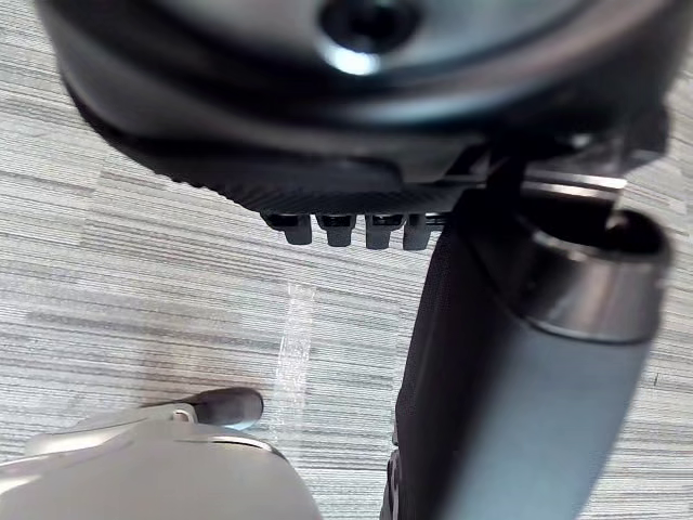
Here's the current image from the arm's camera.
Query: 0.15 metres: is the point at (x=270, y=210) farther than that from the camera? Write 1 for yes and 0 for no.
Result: 0
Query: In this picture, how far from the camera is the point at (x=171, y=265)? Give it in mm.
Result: 500
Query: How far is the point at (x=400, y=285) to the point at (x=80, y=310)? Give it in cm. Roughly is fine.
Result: 50
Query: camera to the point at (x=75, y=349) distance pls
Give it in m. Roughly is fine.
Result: 0.46
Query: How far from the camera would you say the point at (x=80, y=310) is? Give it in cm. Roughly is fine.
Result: 46
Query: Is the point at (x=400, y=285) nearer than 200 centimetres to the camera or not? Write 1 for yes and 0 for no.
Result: 1
